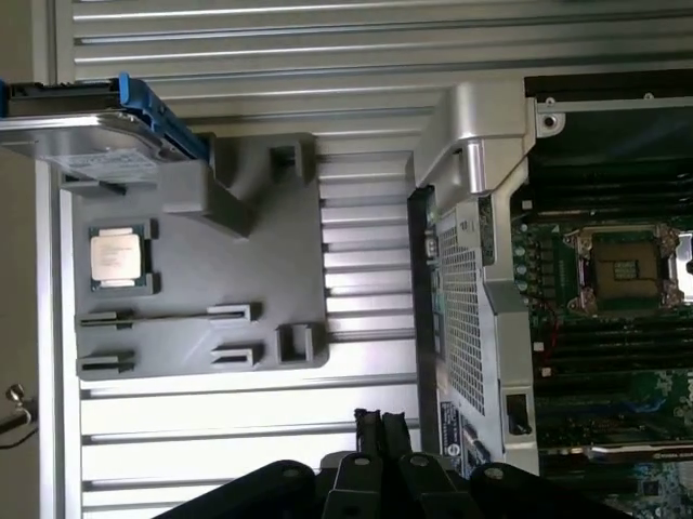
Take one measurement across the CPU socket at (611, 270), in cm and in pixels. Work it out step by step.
Physical span ≈ 8.1 cm
Endpoints: (577, 272), (673, 267)
Span in pixels = √((673 - 577)² + (272 - 267)²) = 96 px
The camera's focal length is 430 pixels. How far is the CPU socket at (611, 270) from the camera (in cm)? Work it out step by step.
Depth = focal length × physical span / span in pixels = 430 × 8.1 / 96 = 36.3 cm
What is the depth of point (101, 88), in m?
0.226
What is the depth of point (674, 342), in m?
0.351
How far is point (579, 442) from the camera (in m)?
0.290
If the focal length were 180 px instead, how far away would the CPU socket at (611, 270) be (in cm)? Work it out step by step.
Depth = focal length × physical span / span in pixels = 180 × 8.1 / 96 = 15.2 cm
